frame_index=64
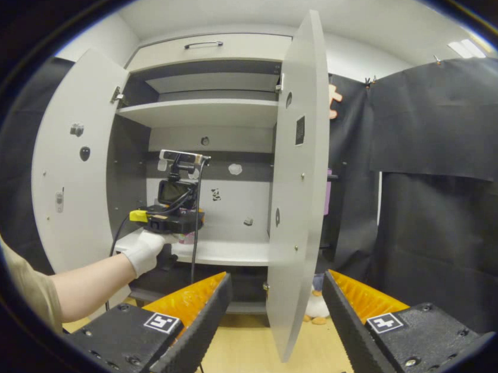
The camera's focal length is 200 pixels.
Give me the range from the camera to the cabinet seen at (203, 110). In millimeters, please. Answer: That's 516 mm.
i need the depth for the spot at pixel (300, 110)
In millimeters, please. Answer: 243 mm from the camera.
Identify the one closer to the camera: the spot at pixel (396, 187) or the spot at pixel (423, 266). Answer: I'd say the spot at pixel (423, 266).
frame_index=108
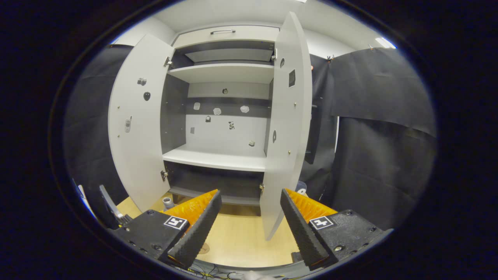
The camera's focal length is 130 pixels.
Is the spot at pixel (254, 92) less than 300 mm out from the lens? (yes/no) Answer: No
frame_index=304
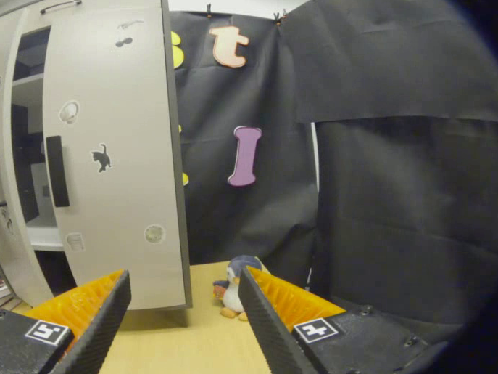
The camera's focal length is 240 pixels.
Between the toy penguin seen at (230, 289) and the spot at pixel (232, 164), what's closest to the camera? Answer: The toy penguin seen at (230, 289), it seems.
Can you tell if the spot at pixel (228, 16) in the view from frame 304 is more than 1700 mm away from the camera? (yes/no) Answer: No
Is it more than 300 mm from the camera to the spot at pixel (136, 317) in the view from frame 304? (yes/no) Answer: Yes
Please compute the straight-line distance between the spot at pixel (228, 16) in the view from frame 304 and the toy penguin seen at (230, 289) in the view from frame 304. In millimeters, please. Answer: Straight line: 1386 mm.
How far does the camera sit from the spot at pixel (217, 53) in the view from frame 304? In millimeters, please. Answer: I'd estimate 934 mm.
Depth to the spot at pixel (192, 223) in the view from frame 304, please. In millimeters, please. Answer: 1028 mm or so.
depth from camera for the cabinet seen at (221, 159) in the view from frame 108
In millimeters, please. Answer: It's about 564 mm away.
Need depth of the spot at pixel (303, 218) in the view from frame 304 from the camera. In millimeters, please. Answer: It's roughly 1199 mm from the lens.
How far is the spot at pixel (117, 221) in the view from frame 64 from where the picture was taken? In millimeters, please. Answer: Depth: 498 mm.
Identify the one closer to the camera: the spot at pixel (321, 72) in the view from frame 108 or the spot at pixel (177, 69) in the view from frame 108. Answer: That's the spot at pixel (177, 69) in the view from frame 108.
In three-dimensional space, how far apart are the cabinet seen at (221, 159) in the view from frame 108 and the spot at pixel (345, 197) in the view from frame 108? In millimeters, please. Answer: Roughly 950 mm in a straight line.
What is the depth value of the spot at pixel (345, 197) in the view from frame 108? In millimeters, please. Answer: 652 mm from the camera.
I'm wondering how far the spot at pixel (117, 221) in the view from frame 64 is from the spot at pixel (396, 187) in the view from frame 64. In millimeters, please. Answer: Straight line: 1197 mm.
